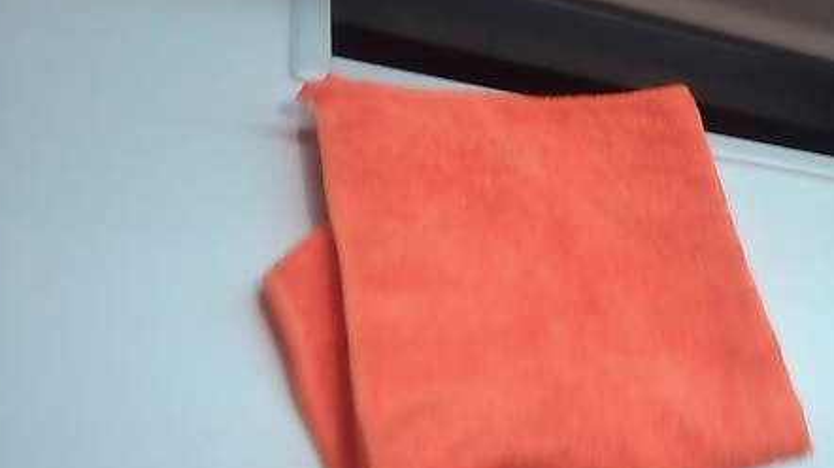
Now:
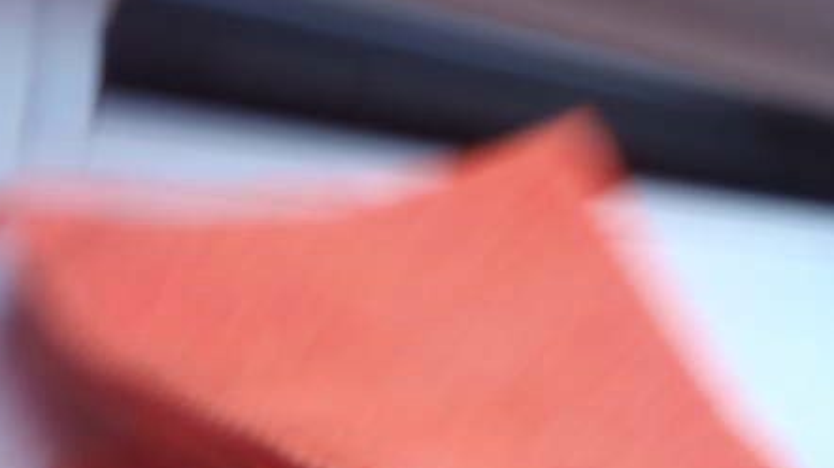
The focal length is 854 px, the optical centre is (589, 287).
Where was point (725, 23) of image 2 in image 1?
[792, 0]
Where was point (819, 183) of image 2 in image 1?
out of view
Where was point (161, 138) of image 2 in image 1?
[368, 79]
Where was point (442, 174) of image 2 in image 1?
[555, 113]
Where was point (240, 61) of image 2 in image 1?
[418, 25]
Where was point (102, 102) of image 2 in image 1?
[332, 52]
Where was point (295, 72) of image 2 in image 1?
[455, 34]
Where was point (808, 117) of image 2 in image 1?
out of view
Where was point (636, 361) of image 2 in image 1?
[683, 254]
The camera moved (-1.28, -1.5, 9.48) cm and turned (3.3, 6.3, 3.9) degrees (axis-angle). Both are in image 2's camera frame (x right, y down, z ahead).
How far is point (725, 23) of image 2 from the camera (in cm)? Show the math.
Same point in image 1: (792, 0)
Lens distortion: small
Corrected for the turn = (792, 0) rotated by (-3.3, -6.3, -3.9) degrees = (675, 49)
Disparity in x = 675 − 725 = -50 px
Pixels from centre = 675 − 589 = 86 px
Depth = (focal length × move right − pixels from centre × move ahead) ÷ disparity = (854 × (-1.28) − 86 × 9.48) ÷ (-50) = (-1093.12 − 815.28) ÷ (-50) = -1908.4 ÷ (-50) = 38.2 cm
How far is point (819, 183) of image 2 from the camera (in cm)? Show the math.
Same point in image 1: out of view, so can't triangulate
Depth ≈ 36.3 cm
